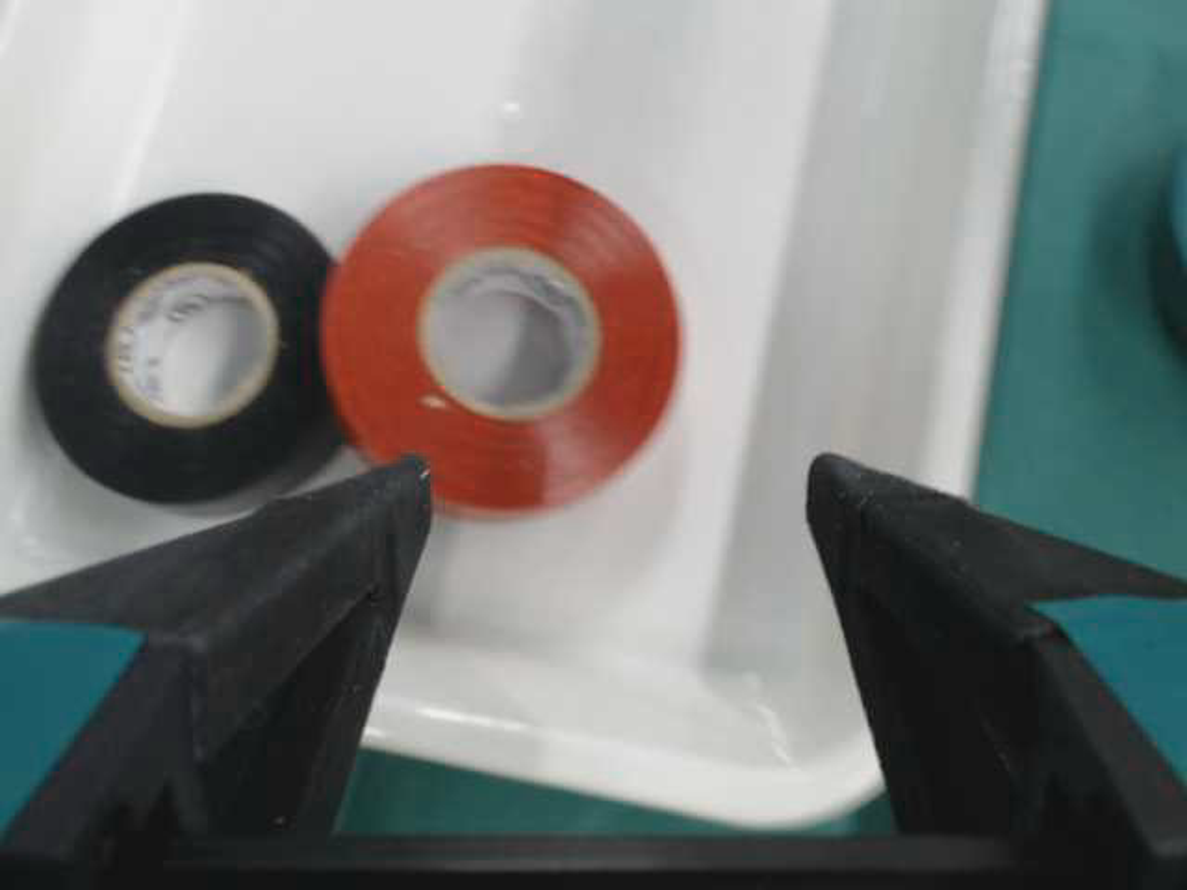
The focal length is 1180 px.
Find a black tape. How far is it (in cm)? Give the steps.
Pixel: (145, 458)
Edge pixels: (179, 199), (186, 501)
Apparent span = √((186 − 179)² + (501 − 199)²) = 302 px
Physical span ≈ 6.6 cm
Distance from the camera = focal length × physical span ÷ apparent span = 1180 × 6.6 ÷ 302 = 25.8 cm
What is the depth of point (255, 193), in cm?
28.2
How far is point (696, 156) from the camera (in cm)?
27.8
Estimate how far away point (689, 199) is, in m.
0.275
